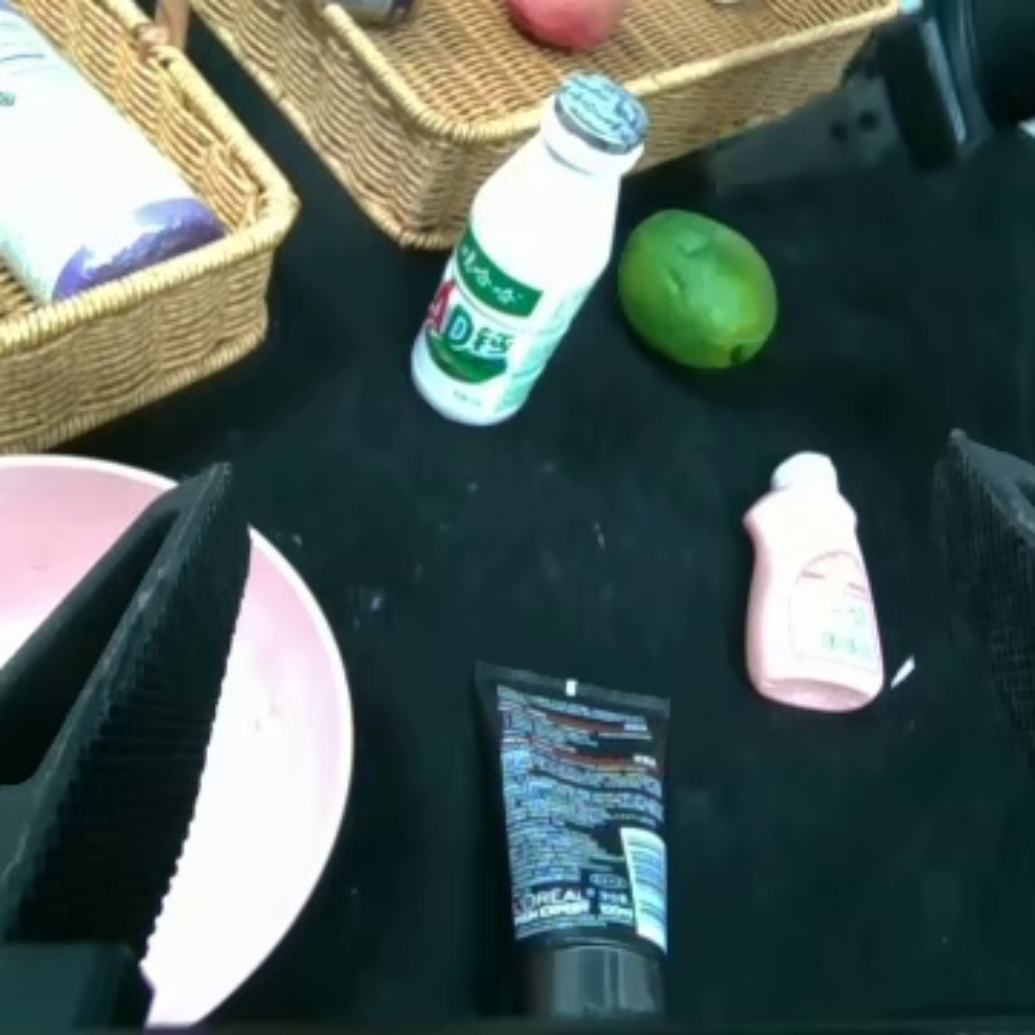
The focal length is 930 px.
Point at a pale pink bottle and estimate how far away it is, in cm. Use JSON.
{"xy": [815, 651], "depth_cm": 35.5}
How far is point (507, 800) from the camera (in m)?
0.294
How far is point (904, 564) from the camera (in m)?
0.430
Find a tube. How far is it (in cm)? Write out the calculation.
Pixel: (573, 731)
Edge pixels: (507, 840), (662, 840)
Span in pixels = 662 − 507 = 155 px
Real span ≈ 5.0 cm
Depth = focal length × real span / span in pixels = 930 × 5.0 / 155 = 30.0 cm
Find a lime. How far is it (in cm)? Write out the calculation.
Pixel: (694, 268)
Edge pixels: (619, 288), (774, 288)
Span in pixels = 774 − 619 = 155 px
Real span ≈ 6.9 cm
Depth = focal length × real span / span in pixels = 930 × 6.9 / 155 = 41.4 cm
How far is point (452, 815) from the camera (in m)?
0.302
